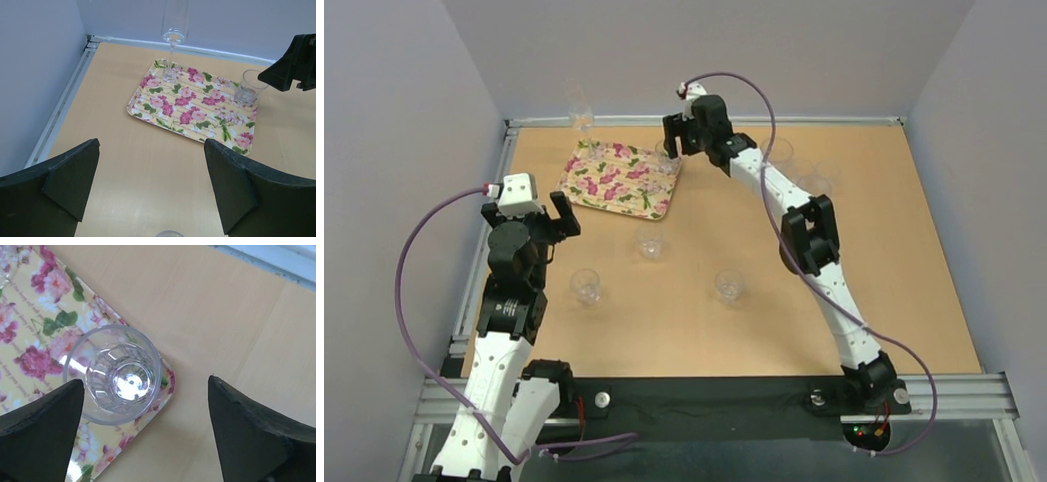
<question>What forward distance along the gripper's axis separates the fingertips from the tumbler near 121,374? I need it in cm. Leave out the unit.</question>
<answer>5.5</answer>
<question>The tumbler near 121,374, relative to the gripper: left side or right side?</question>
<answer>left</answer>
